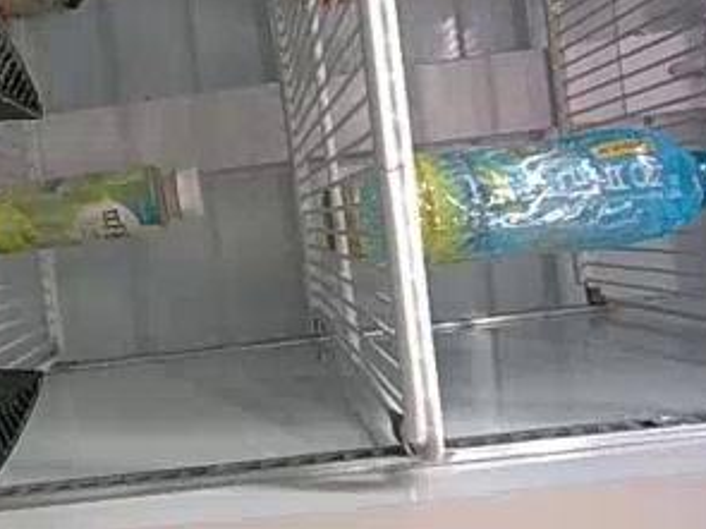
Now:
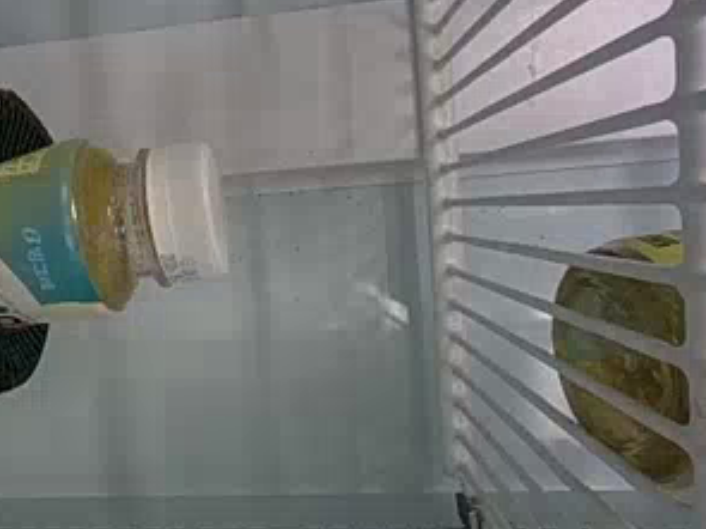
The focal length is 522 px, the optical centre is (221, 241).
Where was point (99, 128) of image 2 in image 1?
[130, 149]
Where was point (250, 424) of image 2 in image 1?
[214, 300]
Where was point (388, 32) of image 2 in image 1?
[272, 98]
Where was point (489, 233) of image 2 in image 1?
hidden
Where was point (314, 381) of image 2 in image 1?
[246, 275]
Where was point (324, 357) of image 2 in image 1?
[250, 262]
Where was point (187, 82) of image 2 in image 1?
[175, 125]
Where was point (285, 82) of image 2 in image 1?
[224, 124]
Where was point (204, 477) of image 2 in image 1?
[191, 331]
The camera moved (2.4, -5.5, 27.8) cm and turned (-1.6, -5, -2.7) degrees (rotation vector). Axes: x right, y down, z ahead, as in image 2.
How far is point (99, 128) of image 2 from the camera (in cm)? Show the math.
In image 1: (130, 149)
Lens distortion: small
Corrected for the turn = (130, 149) rotated by (1.6, 5, 2.7) degrees = (181, 132)
Parallax in x = 181 − 99 = 82 px
Pixels from centre = 181 − 221 = -40 px
Depth = (focal length × move right − pixels from centre × move ahead) ÷ parallax = (522 × 2.4 − (-40) × 27.8) ÷ 82 = (1252.8 − (-1112)) ÷ 82 = 2364.8 ÷ 82 = 28.8 cm
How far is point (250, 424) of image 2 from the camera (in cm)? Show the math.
In image 1: (214, 300)
Lens distortion: small
Corrected for the turn = (214, 300) rotated by (1.6, 5, 2.7) degrees = (257, 286)
Parallax in y = 286 − 424 = -138 px
Pixels from centre = 286 − 241 = 45 px
Depth = (focal length × move down − pixels from centre × move ahead) ÷ parallax = (522 × (-5.5) − 45 × 27.8) ÷ (-138) = (-2871 − 1251) ÷ (-138) = -4122 ÷ (-138) = 29.9 cm
